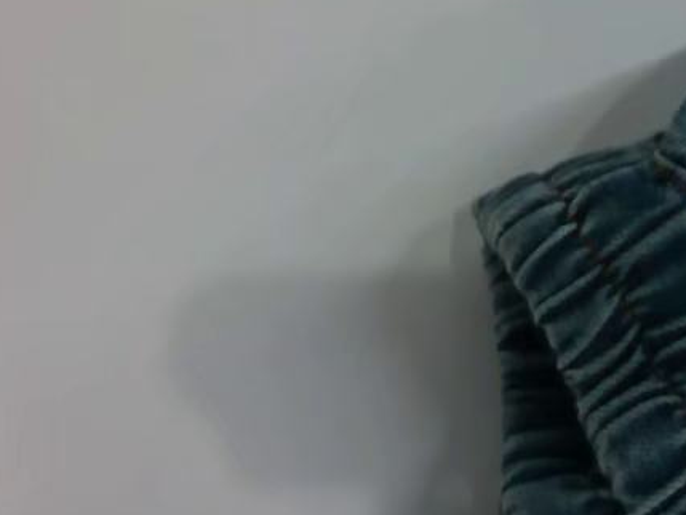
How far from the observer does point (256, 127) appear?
27.9cm

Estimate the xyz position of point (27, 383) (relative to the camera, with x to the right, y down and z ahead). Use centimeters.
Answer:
(-7.8, 3.1, 24.7)

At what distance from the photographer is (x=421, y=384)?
0.241 meters

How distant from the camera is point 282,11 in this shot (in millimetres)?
297

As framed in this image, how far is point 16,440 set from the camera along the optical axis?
0.240m

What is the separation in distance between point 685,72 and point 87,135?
173 mm

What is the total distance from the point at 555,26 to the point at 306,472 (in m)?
0.152

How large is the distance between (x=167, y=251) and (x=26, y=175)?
0.048 metres

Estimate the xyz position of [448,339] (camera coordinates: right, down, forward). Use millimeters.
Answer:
(27, 21, 246)

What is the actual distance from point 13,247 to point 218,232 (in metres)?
0.054

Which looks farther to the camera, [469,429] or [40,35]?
[40,35]

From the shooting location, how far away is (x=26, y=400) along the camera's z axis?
0.803 ft

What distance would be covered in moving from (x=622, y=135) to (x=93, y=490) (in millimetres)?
168

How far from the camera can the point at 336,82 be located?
0.284 m

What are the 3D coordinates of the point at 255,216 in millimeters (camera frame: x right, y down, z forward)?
(-24, -11, 265)

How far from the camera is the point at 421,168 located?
10.61 inches

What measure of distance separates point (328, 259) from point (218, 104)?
0.060m

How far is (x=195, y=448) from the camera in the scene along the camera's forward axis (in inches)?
9.31

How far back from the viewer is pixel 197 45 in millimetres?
293
